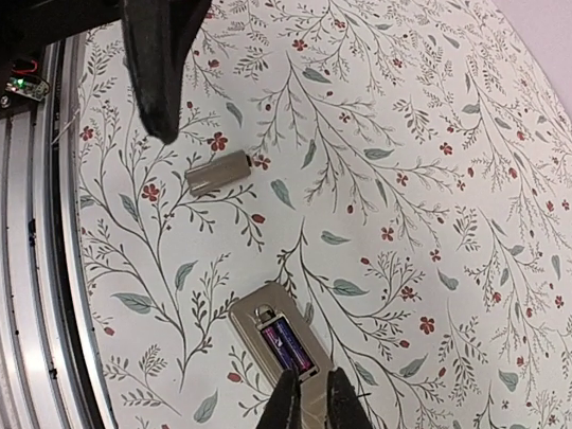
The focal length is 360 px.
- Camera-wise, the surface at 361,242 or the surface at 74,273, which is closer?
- the surface at 74,273
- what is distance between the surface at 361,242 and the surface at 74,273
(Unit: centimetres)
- approx. 25.0 centimeters
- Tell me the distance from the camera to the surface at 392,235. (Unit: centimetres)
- approx. 32.5 centimeters
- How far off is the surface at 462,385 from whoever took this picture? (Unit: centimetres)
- approx. 28.6 centimeters
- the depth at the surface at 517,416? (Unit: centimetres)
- approx. 28.1 centimeters
